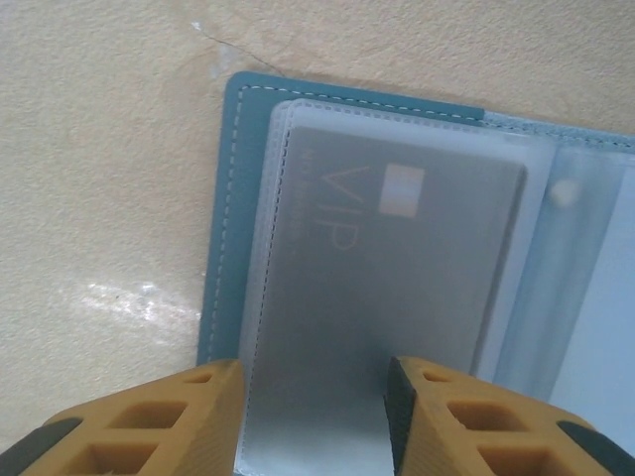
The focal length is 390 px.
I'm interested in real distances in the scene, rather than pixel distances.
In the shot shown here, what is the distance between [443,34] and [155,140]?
7.2cm

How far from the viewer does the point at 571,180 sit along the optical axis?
8.7 centimetres

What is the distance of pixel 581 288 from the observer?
90 mm

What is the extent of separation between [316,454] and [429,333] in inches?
1.68

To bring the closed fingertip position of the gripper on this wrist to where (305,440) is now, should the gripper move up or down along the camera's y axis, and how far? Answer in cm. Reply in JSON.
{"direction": "down", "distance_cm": 1.8}

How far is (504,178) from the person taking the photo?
0.284 ft

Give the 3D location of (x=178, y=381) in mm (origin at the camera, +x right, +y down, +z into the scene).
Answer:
(-27, 29, 78)

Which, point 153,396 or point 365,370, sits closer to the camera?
point 153,396

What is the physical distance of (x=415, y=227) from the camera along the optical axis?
8.9cm

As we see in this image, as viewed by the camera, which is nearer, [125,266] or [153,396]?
[153,396]

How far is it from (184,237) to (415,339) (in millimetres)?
62

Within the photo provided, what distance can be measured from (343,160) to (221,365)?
53 mm

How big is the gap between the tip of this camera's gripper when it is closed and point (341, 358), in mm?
7

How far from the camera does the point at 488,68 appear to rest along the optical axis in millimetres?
90

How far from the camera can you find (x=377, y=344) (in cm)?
9.3

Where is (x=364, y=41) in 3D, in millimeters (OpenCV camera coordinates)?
(11, -45, 89)

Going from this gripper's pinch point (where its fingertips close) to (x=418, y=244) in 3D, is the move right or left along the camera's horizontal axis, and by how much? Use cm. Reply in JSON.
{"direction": "right", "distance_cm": 2.3}

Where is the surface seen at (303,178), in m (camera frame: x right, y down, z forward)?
(-0.003, -0.013, 0.088)

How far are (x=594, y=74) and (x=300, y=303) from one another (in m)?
0.09

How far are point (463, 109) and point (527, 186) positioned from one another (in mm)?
22

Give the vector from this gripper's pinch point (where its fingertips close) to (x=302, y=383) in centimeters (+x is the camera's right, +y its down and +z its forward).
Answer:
(-0.4, 0.2, 0.2)

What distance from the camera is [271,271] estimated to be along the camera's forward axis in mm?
92

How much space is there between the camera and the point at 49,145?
3.77 inches

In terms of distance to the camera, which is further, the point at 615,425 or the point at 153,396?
the point at 615,425

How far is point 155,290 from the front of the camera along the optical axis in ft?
0.33
